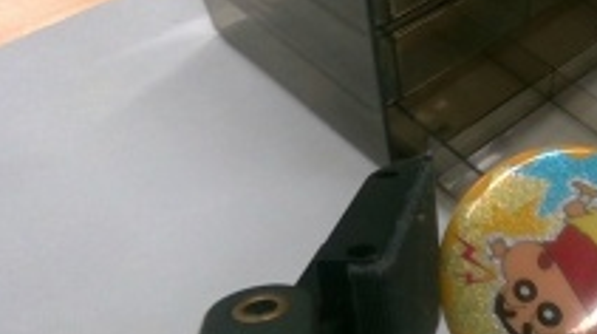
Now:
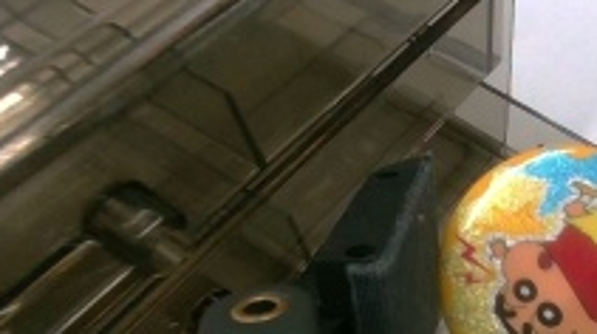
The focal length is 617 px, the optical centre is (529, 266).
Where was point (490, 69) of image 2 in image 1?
out of view
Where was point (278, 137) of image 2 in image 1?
out of view
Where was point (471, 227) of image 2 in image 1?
moved
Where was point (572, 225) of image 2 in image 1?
moved
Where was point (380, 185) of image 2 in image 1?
on the gripper
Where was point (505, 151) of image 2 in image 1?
out of view
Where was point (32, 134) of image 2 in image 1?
out of view
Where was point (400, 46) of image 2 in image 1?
out of view
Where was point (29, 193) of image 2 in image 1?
out of view
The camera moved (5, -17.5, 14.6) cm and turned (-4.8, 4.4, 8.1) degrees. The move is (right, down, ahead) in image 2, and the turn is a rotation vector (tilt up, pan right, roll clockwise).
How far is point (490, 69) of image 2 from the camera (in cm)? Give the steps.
In image 1: out of view, so can't triangulate
Depth by eye ≈ 17.1 cm
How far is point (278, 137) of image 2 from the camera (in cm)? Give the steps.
In image 1: out of view, so can't triangulate
Depth by eye ≈ 10.9 cm
